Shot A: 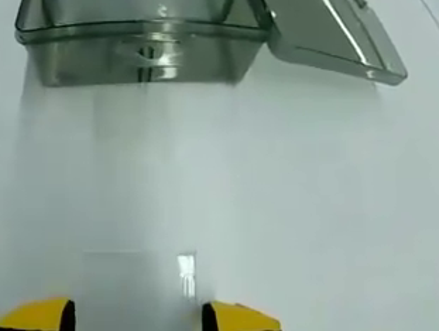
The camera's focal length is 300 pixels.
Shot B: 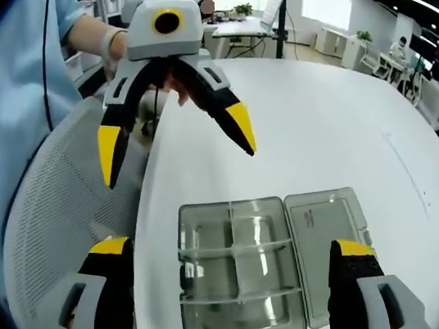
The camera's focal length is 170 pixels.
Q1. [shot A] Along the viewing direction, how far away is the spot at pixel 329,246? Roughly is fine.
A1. 153 mm

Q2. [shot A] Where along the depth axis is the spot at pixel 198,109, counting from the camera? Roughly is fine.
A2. 158 mm

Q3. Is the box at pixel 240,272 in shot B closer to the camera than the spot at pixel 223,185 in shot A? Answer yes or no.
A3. no

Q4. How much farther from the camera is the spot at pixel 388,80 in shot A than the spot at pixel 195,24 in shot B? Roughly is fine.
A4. 49 mm

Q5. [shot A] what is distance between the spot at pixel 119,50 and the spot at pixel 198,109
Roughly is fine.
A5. 54 mm

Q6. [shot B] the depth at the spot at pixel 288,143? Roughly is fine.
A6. 300 mm

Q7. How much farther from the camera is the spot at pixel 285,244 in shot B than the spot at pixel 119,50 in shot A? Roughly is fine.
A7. 40 mm

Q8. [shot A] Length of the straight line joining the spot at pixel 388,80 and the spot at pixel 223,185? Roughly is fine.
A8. 135 mm

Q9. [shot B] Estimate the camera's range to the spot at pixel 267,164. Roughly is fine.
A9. 275 mm

